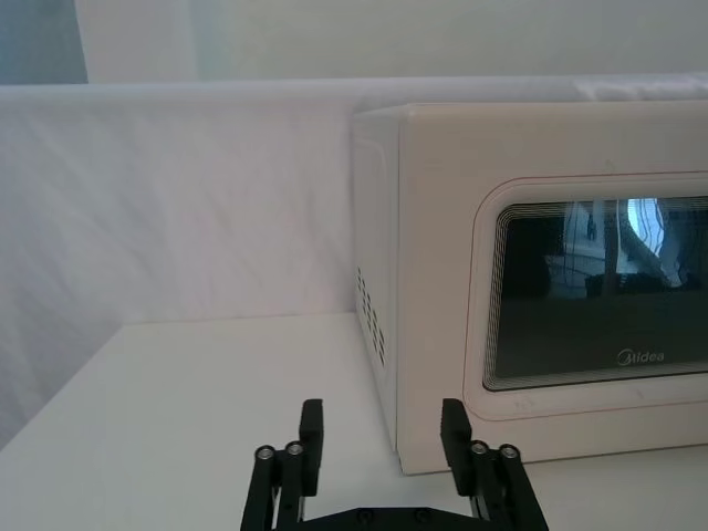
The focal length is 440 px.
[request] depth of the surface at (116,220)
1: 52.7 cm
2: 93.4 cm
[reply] 1
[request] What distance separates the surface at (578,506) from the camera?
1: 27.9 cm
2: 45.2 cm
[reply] 1
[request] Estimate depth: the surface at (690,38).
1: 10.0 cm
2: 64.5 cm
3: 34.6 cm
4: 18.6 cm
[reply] 2
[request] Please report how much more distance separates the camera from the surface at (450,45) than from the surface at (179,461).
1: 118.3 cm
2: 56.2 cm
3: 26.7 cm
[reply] 3
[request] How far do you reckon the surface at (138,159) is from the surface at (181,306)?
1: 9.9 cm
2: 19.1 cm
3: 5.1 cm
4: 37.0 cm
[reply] 2
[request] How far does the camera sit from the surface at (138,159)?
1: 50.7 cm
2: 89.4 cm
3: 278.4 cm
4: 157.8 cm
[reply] 1
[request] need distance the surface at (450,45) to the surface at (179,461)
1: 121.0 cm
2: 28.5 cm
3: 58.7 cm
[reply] 3
